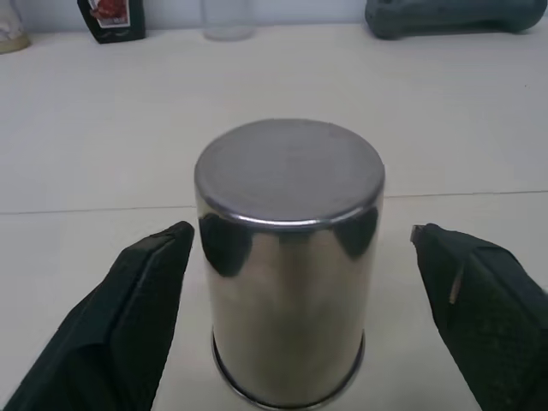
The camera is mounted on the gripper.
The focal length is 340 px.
Q1. Find how much deeper the spot at pixel (34, 38) is than the spot at pixel (239, 146) in this image.
a. 72.3cm
b. 19.1cm
c. 37.1cm
d. 9.8cm
A1. c. 37.1cm

Q2. Seen from the camera, which is farther off, the spot at pixel (112, 14) or the spot at pixel (440, 238)?
a. the spot at pixel (440, 238)
b. the spot at pixel (112, 14)
A2. b. the spot at pixel (112, 14)

Q3. Between the spot at pixel (112, 14) and the spot at pixel (221, 228), what's the distance?
a. 30.6cm
b. 46.4cm
c. 70.2cm
A3. b. 46.4cm

